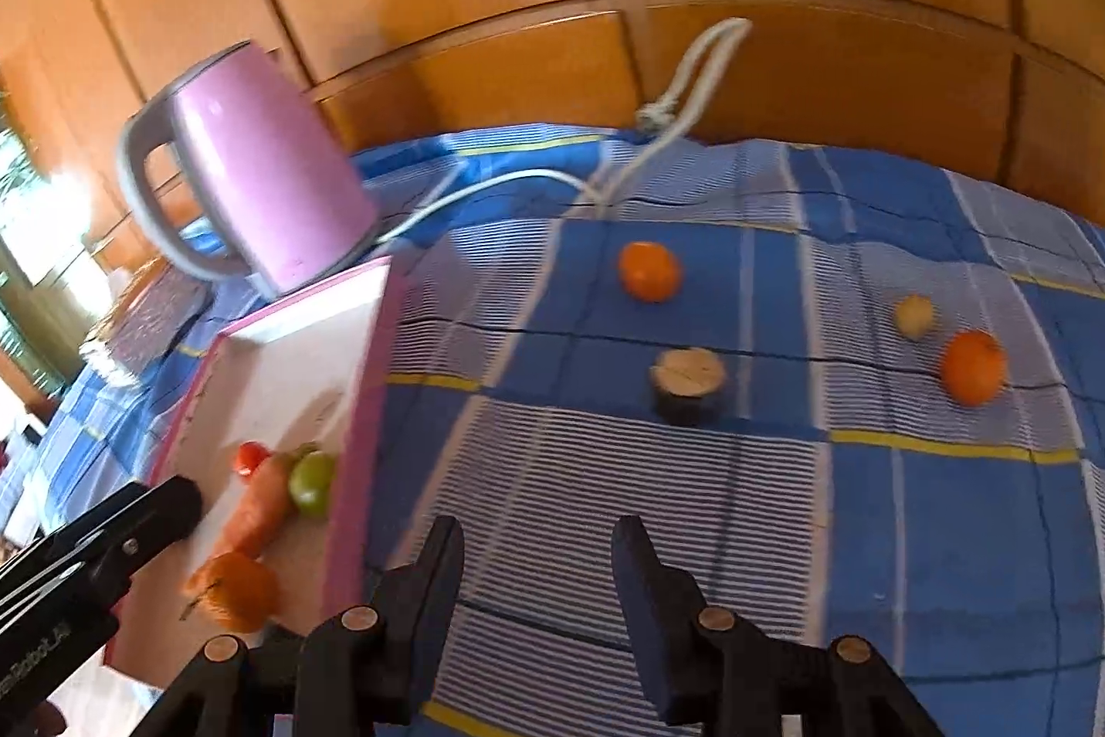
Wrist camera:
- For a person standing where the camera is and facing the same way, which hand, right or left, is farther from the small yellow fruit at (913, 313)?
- left
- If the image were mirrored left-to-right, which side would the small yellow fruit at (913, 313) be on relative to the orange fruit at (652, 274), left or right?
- left
